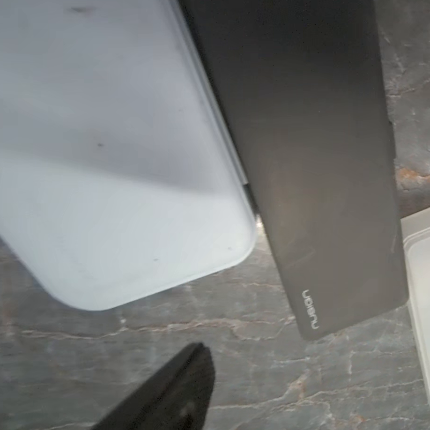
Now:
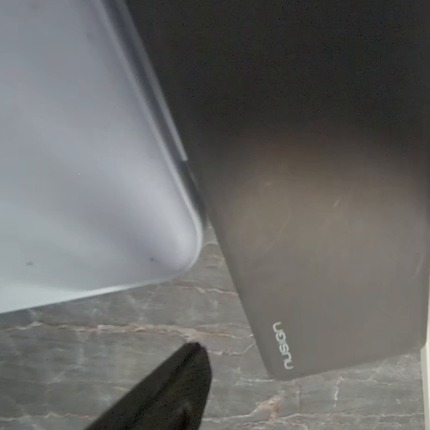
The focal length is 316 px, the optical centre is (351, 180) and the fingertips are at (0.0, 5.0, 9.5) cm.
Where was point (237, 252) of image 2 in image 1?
[278, 239]
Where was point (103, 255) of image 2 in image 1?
[198, 246]
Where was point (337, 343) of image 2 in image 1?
[348, 303]
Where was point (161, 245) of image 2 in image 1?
[233, 238]
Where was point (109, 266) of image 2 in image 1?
[201, 255]
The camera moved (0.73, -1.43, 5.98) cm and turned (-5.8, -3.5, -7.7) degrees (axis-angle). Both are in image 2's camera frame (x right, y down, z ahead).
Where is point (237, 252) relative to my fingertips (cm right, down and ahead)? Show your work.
Same point in image 1: (278, 239)
Lens distortion: small
Without the rotation = (278, 239) rotated by (5.8, 3.5, 7.7) degrees = (294, 197)
Disparity in x = 294 − 237 = 57 px
Pixels from centre = 294 − 351 = -57 px
Depth = (focal length × move right − pixels from centre × move ahead) / disparity = (316 × 0.73 − (-57) × 5.98) / 57 = (230.68 − (-340.86)) / 57 = 571.54 / 57 = 10.0 cm
Right of the camera ≈ -3.6 cm
Down from the camera ≈ 2.1 cm
From the fingertips = (right, down, depth) − fingertips = (-3.6, 2.1, 10.0) − (0.0, 5.0, 9.5) = (-3.6, -2.9, 0.5) cm
Is that point where the fingertips would close? no
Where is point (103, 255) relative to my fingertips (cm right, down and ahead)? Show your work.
Same point in image 1: (198, 246)
Lens distortion: small
Without the rotation = (198, 246) rotated by (5.8, 3.5, 7.7) degrees = (218, 193)
Disparity in x = 218 − 103 = 115 px
Pixels from centre = 218 − 351 = -133 px
Depth = (focal length × move right − pixels from centre × move ahead) / disparity = (316 × 0.73 − (-133) × 5.98) / 115 = (230.68 − (-795.34)) / 115 = 1026.02 / 115 = 8.9 cm
Right of the camera = (x − centre x) × depth / focal length = (103 − 351) × 8.9 / 316 = -7.0 cm
Down from the camera = (y − centre y) × depth / focal length = (255 − 180) × 8.9 / 316 = 2.1 cm
From the fingertips = (right, down, depth) − fingertips = (-7.0, 2.1, 8.9) − (0.0, 5.0, 9.5) = (-7.0, -2.9, -0.6) cm
Is that point where the fingertips would close? no
